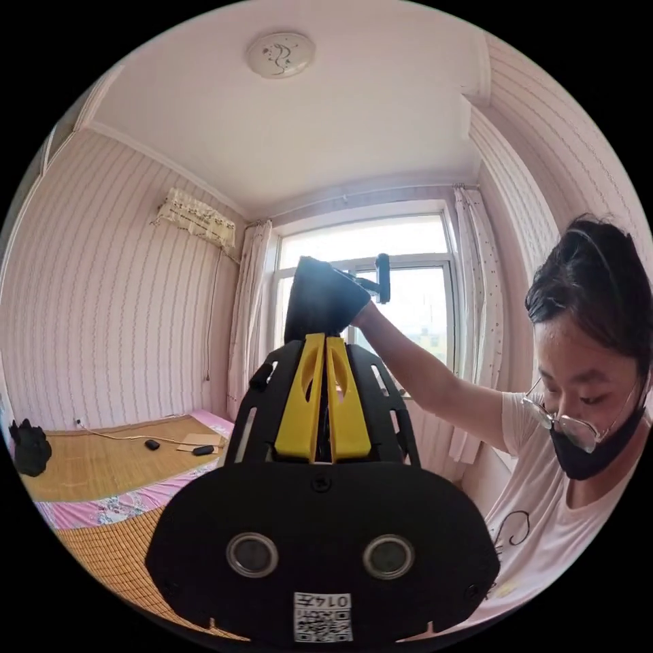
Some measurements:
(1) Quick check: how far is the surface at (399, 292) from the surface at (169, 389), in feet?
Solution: Somewhere around 8.5 feet.
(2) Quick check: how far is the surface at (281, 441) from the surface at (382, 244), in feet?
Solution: Somewhere around 7.1 feet.
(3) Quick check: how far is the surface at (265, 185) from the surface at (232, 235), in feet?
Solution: Somewhere around 2.2 feet.
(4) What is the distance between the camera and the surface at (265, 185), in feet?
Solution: 5.5 feet from the camera.
